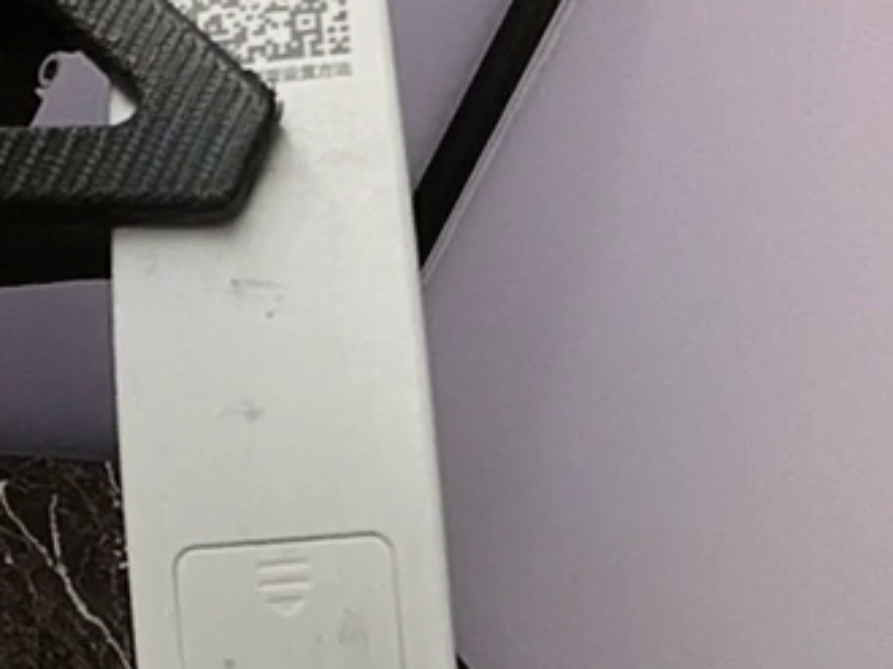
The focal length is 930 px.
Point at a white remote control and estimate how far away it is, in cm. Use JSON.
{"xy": [280, 461], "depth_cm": 10.0}
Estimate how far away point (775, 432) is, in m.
0.624
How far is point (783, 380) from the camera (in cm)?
62.4
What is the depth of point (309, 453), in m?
0.100
